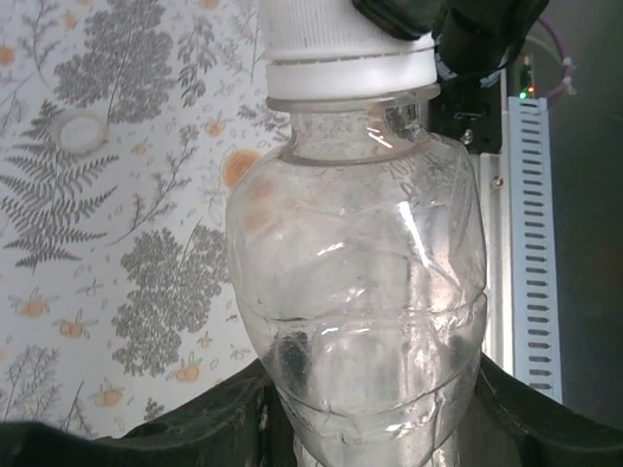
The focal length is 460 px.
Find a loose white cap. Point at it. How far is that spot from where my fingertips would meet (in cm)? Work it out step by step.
Where the fingertips would meet: pixel (377, 343), depth ≈ 14.9 cm
Loose white cap: pixel (80, 133), depth ≈ 40.4 cm
Forward = object depth − fingertip depth = 40.4 − 14.9 = 25.5 cm
Right of the fingertips ≈ -26.0 cm
Down from the fingertips ≈ -15.3 cm
Straight-line distance = √(forward² + right² + down²) = √(25.5² + (-26.0)² + (-15.3)²) = 39.5 cm
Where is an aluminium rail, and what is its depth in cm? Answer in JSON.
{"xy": [501, 260], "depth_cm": 40.6}
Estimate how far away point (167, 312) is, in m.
0.366
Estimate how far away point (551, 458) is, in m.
0.058
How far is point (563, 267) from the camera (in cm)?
40.9
